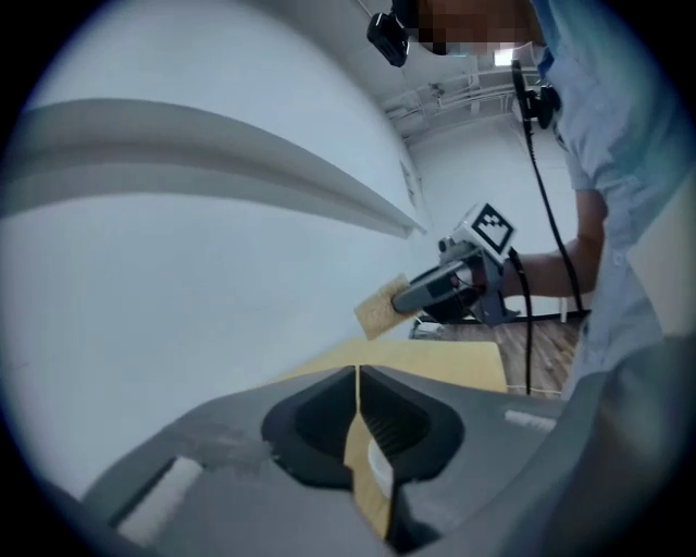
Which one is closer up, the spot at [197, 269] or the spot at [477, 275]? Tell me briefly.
Looks like the spot at [477, 275].
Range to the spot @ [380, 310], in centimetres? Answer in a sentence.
That's 20.5 centimeters.
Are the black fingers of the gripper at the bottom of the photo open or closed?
Closed, or nearly so
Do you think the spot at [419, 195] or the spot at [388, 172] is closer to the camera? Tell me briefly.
The spot at [388, 172].
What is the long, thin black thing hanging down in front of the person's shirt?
A cable or strap
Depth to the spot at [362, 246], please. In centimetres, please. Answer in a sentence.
It's roughly 100.9 centimeters from the lens.
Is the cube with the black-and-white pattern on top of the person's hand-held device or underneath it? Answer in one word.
Top
